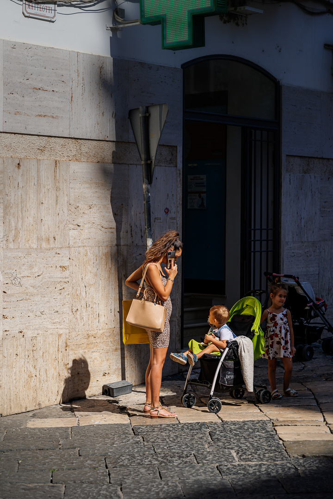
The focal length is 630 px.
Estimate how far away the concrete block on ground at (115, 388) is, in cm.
682.2
